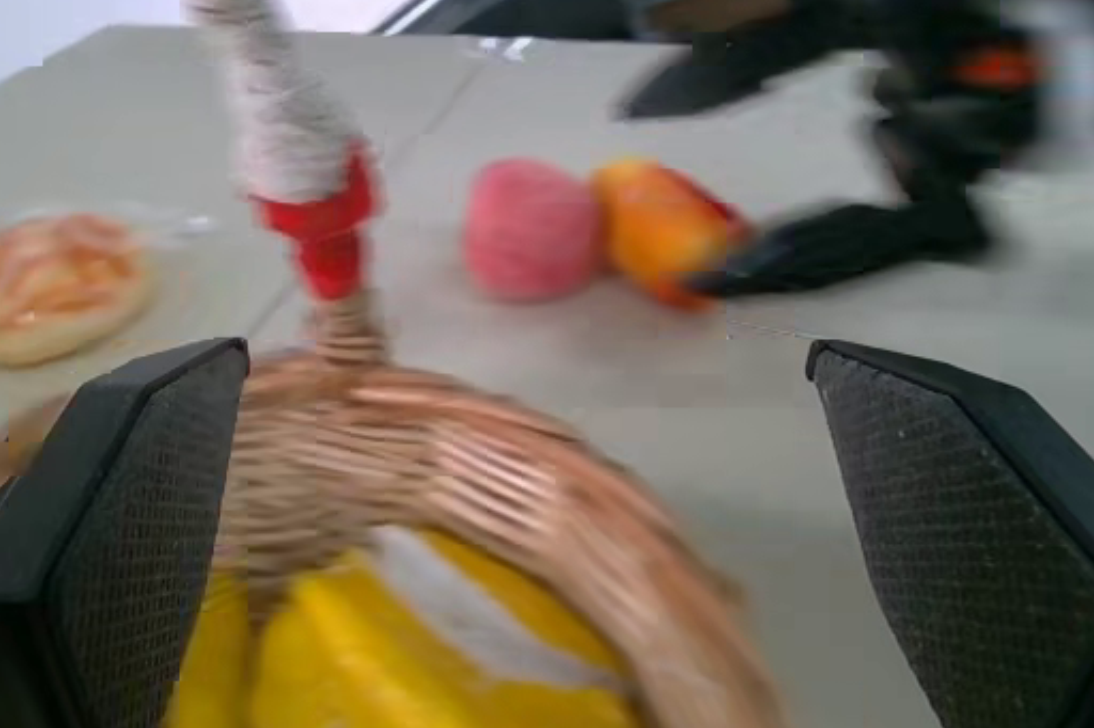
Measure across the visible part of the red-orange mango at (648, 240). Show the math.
Actual size: about 5.0 cm
Edge pixels: (627, 279), (685, 176)
Size in the image = sqrt((685 - 627)^2 + (279 - 176)^2) = 118 px
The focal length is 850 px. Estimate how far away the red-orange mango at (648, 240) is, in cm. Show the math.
Depth = focal length * actual size / size in the image = 850 * 5.0 / 118 = 36.0 cm
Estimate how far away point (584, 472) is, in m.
0.18
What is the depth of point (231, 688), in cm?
19.7
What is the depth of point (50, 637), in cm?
5.8
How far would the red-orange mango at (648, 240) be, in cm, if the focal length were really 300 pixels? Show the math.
Depth = focal length * actual size / size in the image = 300 * 5.0 / 118 = 12.7 cm
